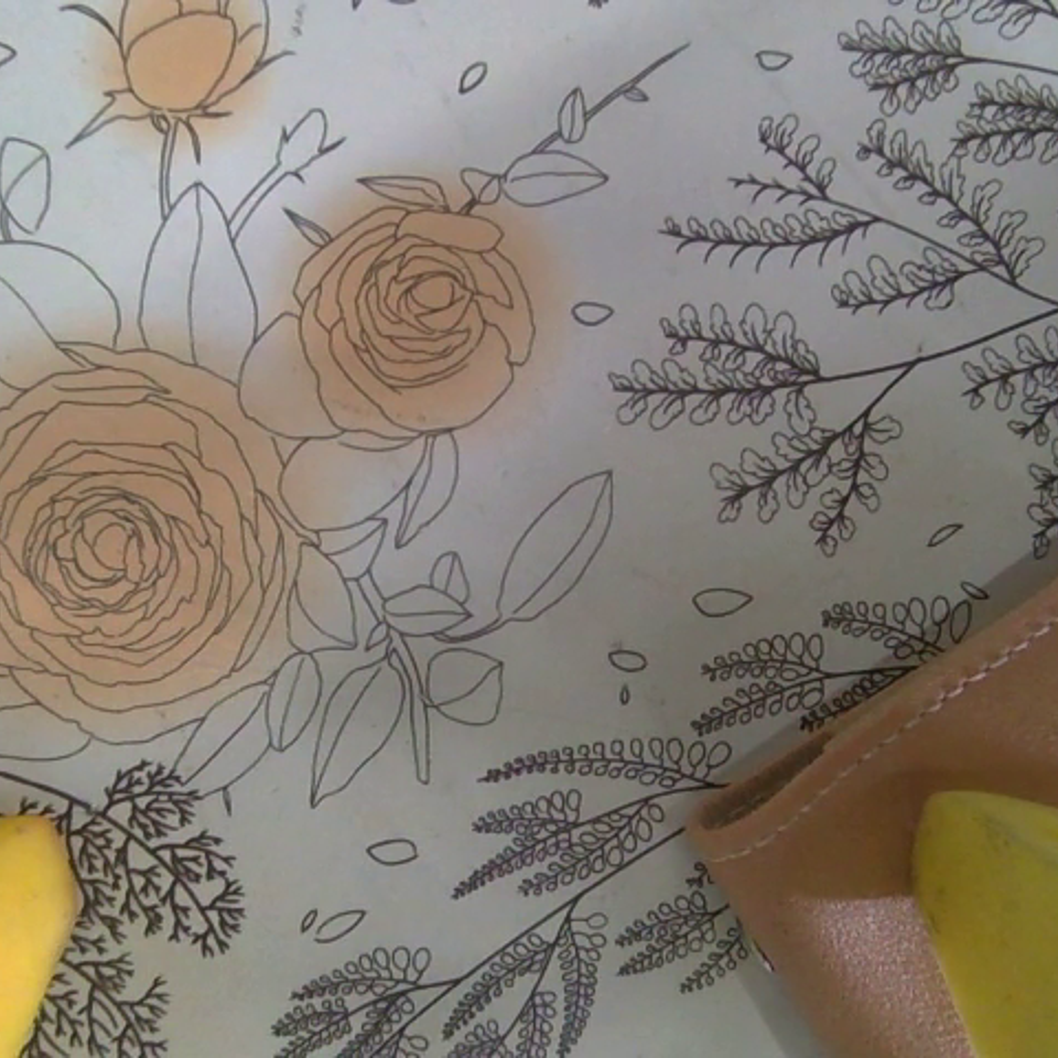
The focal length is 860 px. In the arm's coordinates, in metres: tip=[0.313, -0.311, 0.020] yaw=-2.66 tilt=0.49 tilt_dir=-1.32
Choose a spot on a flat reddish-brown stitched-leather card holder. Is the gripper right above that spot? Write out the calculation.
Flat reddish-brown stitched-leather card holder: pixel (924, 728)
Going straight down, the gripper lands at: (479, 830)
Error right in the picture: about 0.049 m
Error up in the picture: about 0.012 m
Picture right, in the arm's axes = (cos(yaw), sin(yaw)) = (cos(-2.66), sin(-2.66)) = (-0.886, -0.463)
Picture up, in the arm's axes = (-sin(yaw), cos(yaw)) = (0.463, -0.886)
Move = error right * picture right + error up * picture up = 0.049 * (-0.886, -0.463) + 0.012 * (0.463, -0.886) = (-0.038, -0.033) m
Goal = tip + move = (0.313, -0.311) + (-0.038, -0.033) = (0.275, -0.344) m
Distance to move = sqrt((-0.038)^2 + (-0.033)^2) = 0.050 m
Lined up (within 0.02 m)? 0.050 >= 0.02, so no
